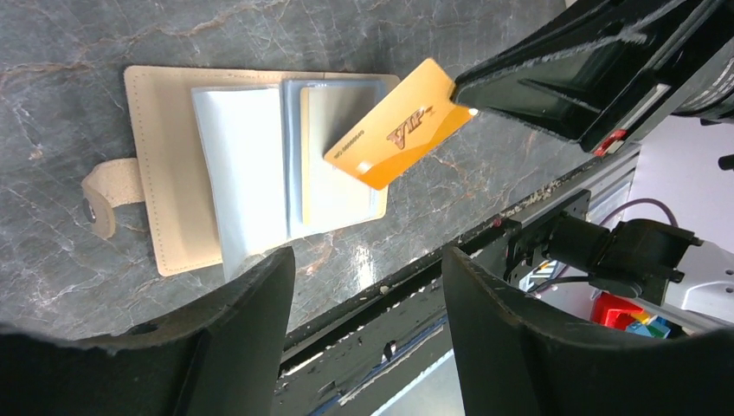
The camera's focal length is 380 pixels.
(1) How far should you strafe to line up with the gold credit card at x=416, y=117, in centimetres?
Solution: Right by 2.8 cm
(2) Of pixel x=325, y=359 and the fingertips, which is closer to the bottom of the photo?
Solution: Pixel x=325, y=359
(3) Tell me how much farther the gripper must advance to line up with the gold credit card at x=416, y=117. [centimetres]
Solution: 10.0 cm
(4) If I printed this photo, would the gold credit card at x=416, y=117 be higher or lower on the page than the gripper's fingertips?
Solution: Higher
